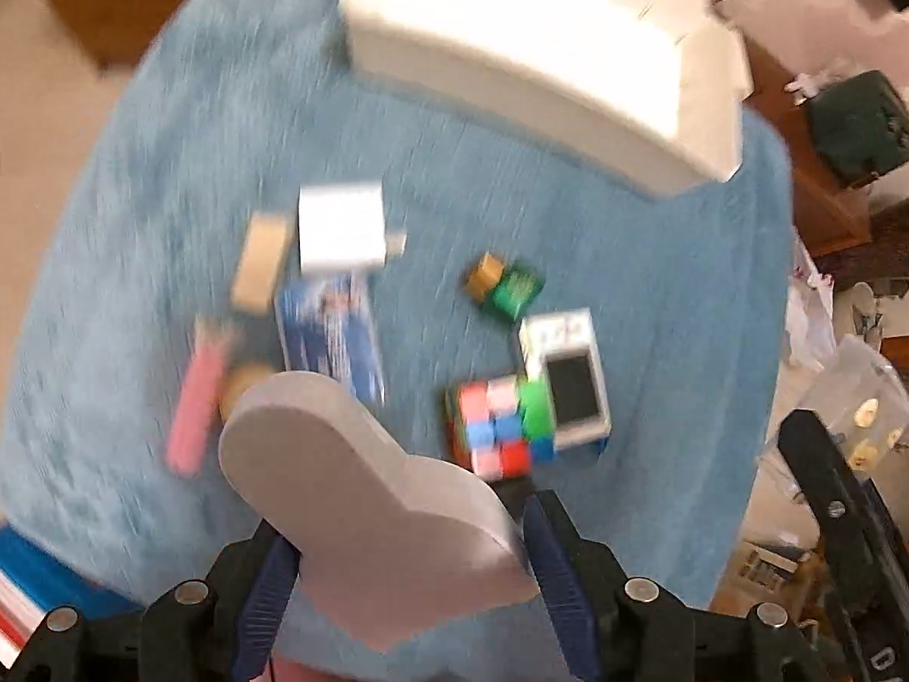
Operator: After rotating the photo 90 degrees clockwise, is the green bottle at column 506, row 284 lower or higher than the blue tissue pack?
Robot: lower
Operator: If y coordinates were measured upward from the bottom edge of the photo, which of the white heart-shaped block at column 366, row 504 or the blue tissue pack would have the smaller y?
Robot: the white heart-shaped block
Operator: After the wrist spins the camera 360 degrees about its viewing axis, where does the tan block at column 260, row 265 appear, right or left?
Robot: left
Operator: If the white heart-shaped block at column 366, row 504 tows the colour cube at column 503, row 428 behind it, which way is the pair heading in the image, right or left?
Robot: left
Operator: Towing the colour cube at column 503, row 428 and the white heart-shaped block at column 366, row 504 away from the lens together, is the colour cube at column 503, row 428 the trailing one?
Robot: no
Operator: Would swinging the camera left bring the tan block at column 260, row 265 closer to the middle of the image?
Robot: yes
